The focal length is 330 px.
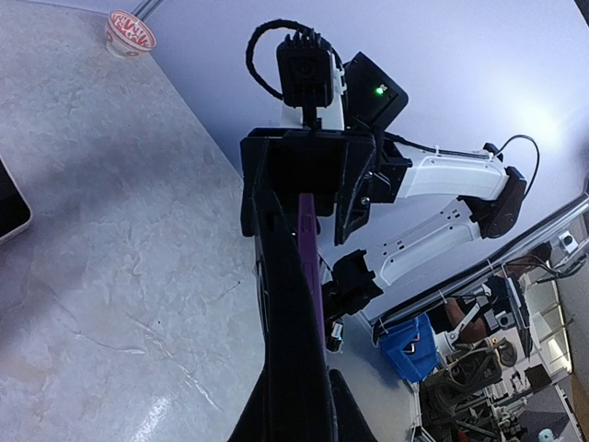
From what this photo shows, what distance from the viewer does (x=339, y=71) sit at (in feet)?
0.727

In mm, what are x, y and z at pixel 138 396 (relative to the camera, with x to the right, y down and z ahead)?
(-144, 160, 245)

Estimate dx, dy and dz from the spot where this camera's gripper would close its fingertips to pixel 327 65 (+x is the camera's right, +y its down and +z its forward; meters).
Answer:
(0.019, -0.150, 0.097)

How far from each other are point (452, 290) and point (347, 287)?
1.208 feet

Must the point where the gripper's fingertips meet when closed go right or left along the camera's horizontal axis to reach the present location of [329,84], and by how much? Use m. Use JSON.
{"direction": "right", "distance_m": 0.021}

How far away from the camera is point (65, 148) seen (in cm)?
31.3

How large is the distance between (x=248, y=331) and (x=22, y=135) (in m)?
0.382

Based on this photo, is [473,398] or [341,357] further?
[473,398]

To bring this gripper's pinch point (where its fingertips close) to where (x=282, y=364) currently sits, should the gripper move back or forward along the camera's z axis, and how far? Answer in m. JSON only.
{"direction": "back", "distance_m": 0.033}

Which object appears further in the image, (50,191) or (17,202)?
(50,191)

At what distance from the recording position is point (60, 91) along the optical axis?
337 millimetres

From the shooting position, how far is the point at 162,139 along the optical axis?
1.638 feet

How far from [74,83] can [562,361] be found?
592.5 cm

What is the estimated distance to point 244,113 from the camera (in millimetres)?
707

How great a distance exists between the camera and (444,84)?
0.596 meters

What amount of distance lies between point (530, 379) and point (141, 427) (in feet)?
12.186

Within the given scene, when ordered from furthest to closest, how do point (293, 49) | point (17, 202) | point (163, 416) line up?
point (163, 416) → point (17, 202) → point (293, 49)

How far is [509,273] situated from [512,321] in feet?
0.710

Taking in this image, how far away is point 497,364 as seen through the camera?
6.897 feet

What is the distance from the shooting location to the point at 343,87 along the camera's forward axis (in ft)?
0.786

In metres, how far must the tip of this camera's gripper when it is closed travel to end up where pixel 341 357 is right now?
0.560

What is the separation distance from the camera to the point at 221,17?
2.080 feet

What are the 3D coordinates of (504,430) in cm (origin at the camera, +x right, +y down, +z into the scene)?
(211.4, 210.9, 232.7)

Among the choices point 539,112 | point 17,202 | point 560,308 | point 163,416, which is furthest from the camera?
point 560,308

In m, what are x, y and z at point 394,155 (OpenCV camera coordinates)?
(0.110, -0.074, 0.346)

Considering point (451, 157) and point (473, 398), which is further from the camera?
point (473, 398)

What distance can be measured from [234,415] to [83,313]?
20.0cm
